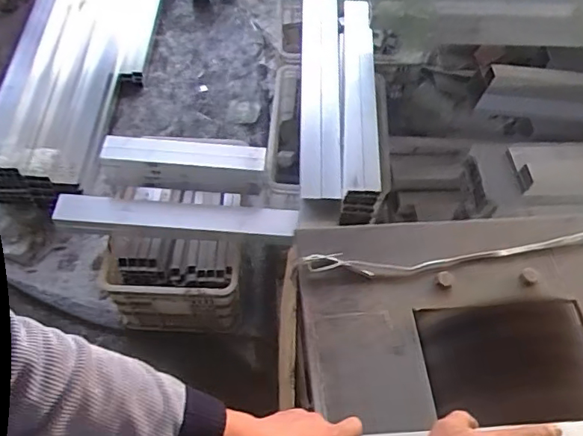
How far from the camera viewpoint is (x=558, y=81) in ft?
4.852

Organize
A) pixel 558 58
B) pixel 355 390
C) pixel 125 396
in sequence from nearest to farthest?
1. pixel 125 396
2. pixel 355 390
3. pixel 558 58

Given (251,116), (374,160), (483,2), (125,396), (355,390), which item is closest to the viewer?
(125,396)

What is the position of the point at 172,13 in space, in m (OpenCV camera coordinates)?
(-0.511, -0.879, 2.300)

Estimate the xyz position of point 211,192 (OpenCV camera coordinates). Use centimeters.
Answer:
(-21.7, -6.8, 146.2)

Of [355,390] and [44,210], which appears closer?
[355,390]

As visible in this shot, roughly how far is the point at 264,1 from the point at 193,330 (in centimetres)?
149.3

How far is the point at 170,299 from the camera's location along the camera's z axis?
134.9 centimetres

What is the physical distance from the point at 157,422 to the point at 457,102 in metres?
1.809

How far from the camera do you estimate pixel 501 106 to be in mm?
1556

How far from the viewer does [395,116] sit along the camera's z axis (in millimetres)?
1940

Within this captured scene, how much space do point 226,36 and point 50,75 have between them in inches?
32.57

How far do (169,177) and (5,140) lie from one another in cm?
53.5

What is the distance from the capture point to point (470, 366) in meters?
0.682

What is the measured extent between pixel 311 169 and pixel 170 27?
1182 mm

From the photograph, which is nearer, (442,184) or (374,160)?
(374,160)

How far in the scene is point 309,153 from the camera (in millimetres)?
1457

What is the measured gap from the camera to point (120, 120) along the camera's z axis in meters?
1.998

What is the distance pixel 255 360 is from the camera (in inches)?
58.60

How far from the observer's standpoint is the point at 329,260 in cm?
80.5

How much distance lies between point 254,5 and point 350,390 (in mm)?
1959

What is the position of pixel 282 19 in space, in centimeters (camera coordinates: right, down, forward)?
(-3.2, -74.5, 201.5)

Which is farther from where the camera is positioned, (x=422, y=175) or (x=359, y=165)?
(x=422, y=175)
